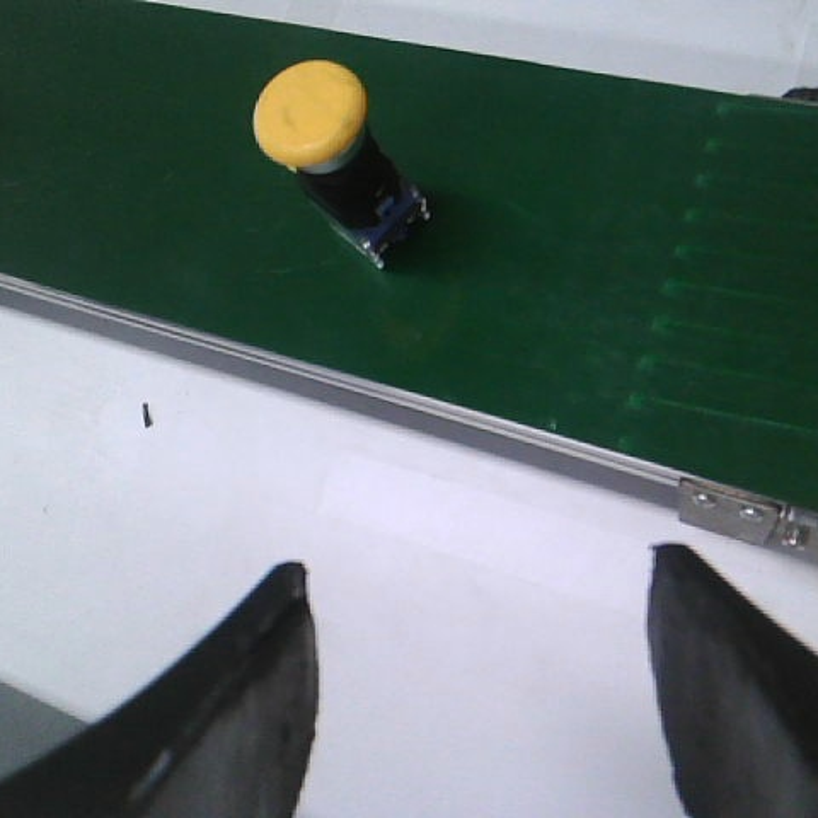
For the fingertips to be even with the green conveyor belt located at <752, 293>, the arm must advance 0.19 m.
In its own frame, the gripper should go toward the yellow button located at <312, 106> by 0.05 m to the left and 0.06 m up.
The yellow button located at <312, 106> appears at a camera distance of 0.25 m.
To bring the tool in line with the green conveyor belt located at <752, 293>, nudge it right.
